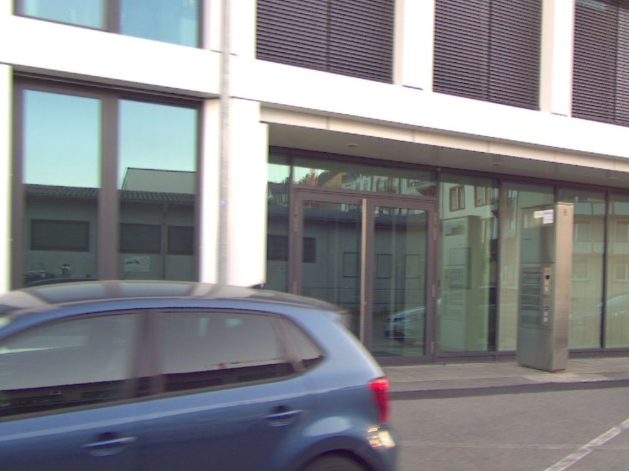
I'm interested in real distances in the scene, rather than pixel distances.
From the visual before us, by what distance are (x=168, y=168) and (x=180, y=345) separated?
79.8 metres

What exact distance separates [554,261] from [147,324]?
797cm

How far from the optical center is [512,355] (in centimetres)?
1007

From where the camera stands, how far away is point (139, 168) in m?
79.2

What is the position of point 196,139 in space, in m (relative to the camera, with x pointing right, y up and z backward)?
(-1.44, 1.11, -7.60)

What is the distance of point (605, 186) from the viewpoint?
39.6 ft

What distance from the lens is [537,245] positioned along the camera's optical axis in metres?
9.79

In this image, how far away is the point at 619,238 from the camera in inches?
1768

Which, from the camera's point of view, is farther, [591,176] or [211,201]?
[591,176]

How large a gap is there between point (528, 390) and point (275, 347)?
5.70 metres

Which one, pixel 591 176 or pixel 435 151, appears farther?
pixel 591 176

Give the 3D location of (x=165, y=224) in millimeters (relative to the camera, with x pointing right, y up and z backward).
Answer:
(-5317, 385, -22126)

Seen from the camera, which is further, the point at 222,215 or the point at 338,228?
the point at 338,228

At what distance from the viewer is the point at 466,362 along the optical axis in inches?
390

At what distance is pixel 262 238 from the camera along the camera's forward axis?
25.4ft

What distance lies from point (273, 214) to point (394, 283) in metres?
6.13

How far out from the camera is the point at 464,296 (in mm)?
11324

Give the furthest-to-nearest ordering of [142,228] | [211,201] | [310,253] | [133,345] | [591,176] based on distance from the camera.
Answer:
[310,253], [142,228], [591,176], [211,201], [133,345]

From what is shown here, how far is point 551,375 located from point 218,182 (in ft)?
18.3

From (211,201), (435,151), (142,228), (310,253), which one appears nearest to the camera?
(211,201)

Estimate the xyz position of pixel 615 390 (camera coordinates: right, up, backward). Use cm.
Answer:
(408, -202, -812)

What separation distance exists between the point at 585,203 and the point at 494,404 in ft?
142

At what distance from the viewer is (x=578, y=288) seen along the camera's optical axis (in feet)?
154
